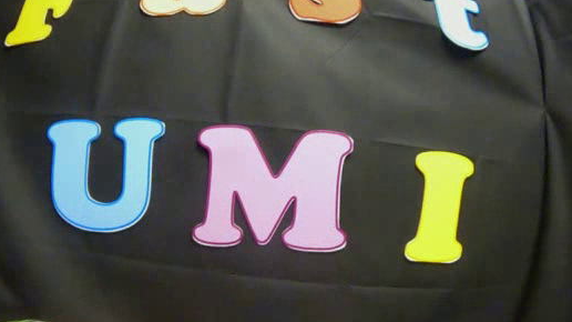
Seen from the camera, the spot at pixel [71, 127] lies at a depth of 86.7 cm.
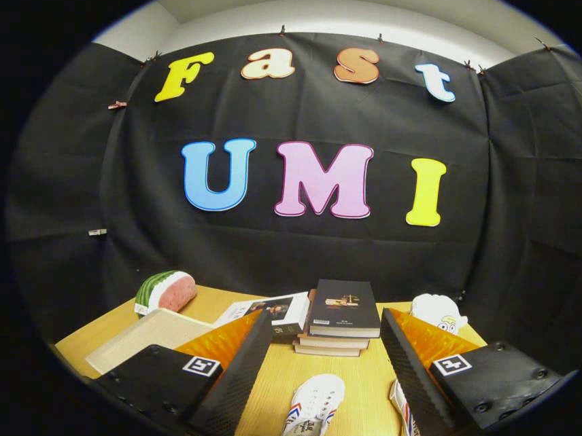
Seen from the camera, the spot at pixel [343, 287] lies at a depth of 61.7 cm.
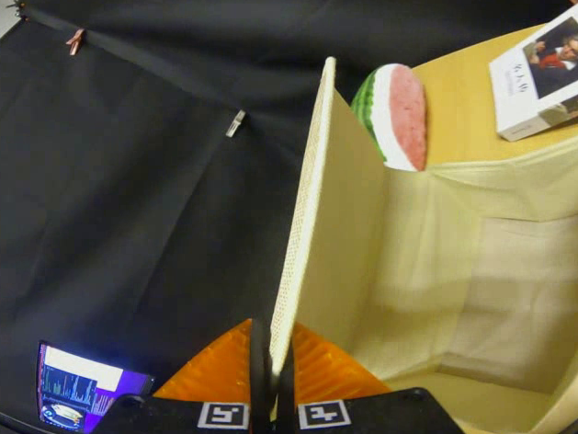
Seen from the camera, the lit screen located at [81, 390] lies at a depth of 52.2 cm.
